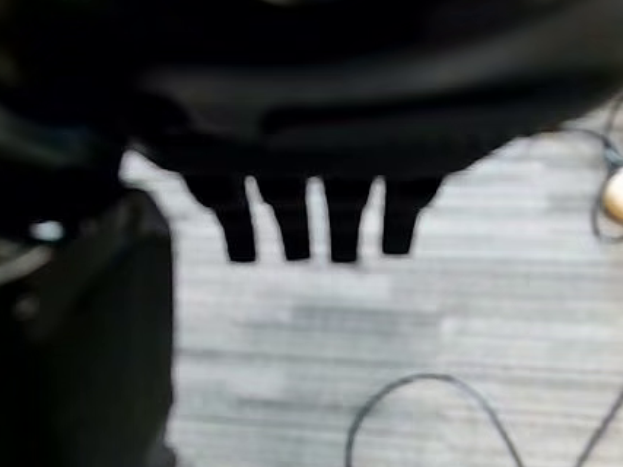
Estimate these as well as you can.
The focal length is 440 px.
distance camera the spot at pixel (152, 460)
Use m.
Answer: about 0.095 m
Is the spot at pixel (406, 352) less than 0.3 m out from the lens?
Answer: no
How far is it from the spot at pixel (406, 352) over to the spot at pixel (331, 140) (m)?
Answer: about 0.513 m
